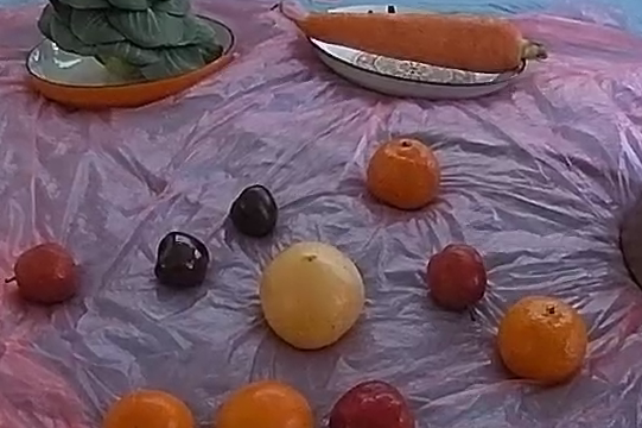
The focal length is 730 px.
### Looking at the pale yellow round fruit, how wide is it? Reply in plain English.
It's about 5.0 centimeters across.

### depth of the carrot
Reply in plain English.
Roughly 54.9 centimeters from the viewpoint.

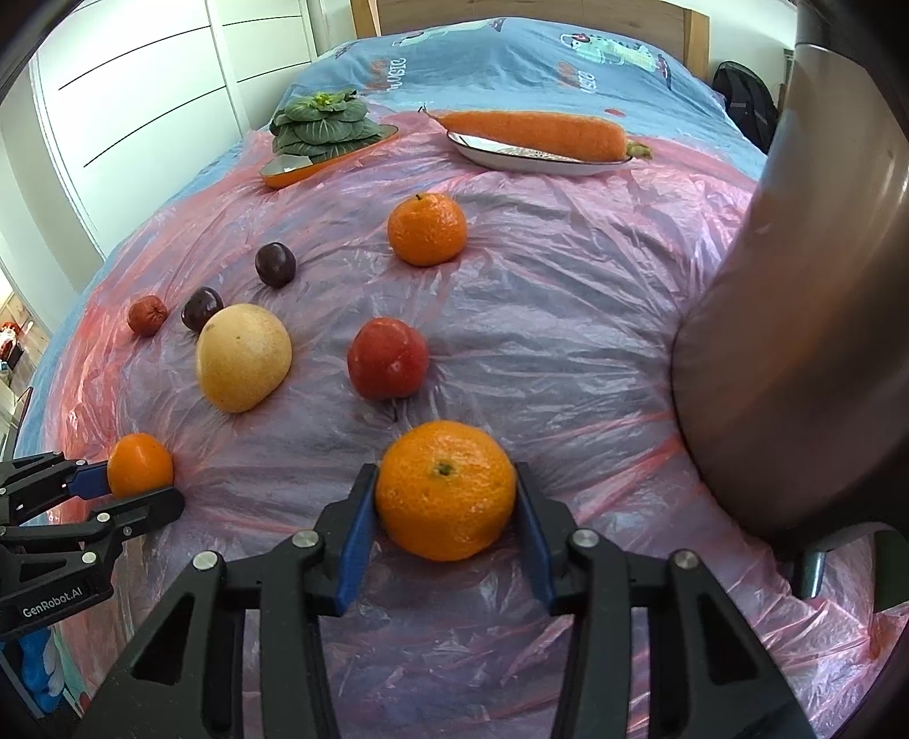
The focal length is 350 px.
### Looking at the red fruit at <390, 355>, how wide is it? Reply in plain English.
It's about 3.1 centimeters across.

### depth of the red fruit at <390, 355>
Reply in plain English.
Roughly 12.7 centimeters from the viewpoint.

